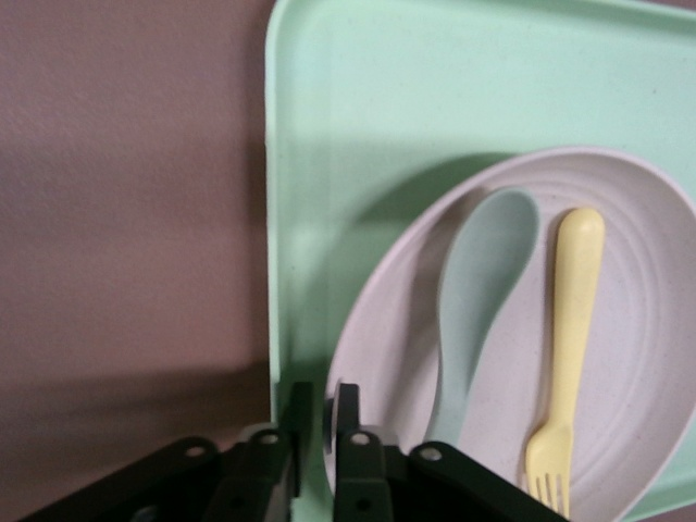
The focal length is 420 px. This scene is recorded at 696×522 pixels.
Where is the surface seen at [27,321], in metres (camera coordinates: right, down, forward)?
(-0.105, 0.018, 0.136)

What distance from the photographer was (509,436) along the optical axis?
8.02 inches

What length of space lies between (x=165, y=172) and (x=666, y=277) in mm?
222

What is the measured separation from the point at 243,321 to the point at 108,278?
0.047 m

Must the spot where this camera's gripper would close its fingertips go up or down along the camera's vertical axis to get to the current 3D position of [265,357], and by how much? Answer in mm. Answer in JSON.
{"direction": "up", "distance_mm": 27}

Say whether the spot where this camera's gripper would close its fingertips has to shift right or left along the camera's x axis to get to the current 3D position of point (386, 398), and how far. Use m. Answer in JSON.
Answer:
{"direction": "right", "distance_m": 0.025}

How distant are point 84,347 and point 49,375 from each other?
0.047ft

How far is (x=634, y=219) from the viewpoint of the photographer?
186 mm

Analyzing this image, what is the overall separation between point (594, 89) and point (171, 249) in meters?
0.186

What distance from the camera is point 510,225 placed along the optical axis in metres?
0.159

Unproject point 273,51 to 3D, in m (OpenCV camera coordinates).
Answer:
(-0.024, -0.066, 0.129)

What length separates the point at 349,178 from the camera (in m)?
0.156

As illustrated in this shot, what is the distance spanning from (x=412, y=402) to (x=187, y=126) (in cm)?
13.7

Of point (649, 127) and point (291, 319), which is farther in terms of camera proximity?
point (649, 127)

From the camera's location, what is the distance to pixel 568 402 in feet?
0.657

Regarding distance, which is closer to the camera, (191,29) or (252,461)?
(252,461)

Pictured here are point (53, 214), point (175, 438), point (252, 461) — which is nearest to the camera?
point (252, 461)

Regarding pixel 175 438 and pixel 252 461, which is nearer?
pixel 252 461

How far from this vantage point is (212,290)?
0.152 m

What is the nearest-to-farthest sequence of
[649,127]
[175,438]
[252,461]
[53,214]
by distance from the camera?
[252,461] < [53,214] < [175,438] < [649,127]

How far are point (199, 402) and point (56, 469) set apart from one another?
53 mm

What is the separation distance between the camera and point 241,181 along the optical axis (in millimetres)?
147

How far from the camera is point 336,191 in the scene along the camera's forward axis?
155 mm

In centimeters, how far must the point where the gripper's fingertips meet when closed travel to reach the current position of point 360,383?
2.1

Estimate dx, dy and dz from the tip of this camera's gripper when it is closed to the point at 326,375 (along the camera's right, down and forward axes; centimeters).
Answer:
(0.0, -1.8, 0.6)

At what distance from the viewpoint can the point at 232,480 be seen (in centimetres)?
9.5

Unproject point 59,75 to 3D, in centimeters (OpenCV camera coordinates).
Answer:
(-8.7, -5.6, 12.4)
